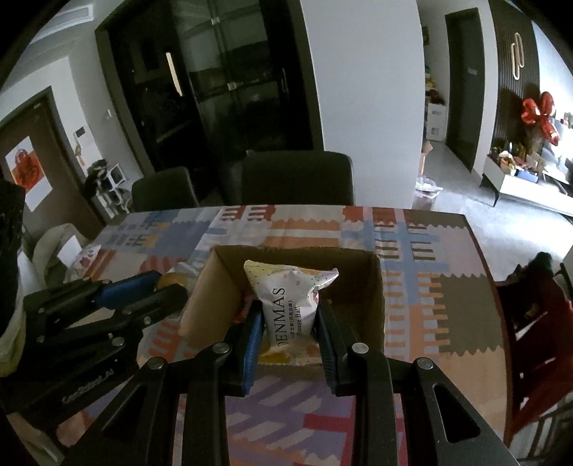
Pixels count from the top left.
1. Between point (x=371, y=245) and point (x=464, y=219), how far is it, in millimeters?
Around 309 mm.
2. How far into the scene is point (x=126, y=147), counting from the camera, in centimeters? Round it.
Around 139 cm.
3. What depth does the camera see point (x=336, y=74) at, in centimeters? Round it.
Around 86 cm.
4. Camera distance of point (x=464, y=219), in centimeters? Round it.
Around 46 cm.
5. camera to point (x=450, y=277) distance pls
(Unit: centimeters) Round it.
Around 36 cm.
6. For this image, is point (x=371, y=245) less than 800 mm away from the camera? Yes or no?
Yes.
